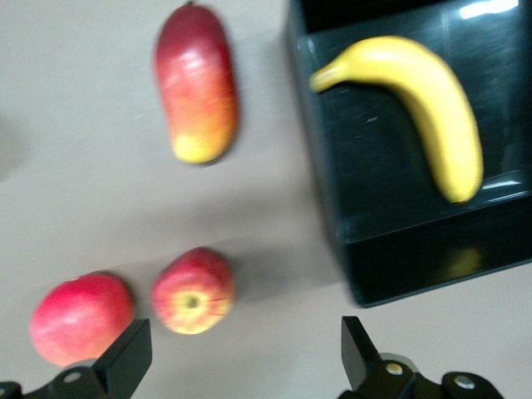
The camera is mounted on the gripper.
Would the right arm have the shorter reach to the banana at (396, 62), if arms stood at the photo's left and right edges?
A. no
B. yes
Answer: B. yes
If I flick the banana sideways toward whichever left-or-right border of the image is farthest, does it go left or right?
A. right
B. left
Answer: B. left
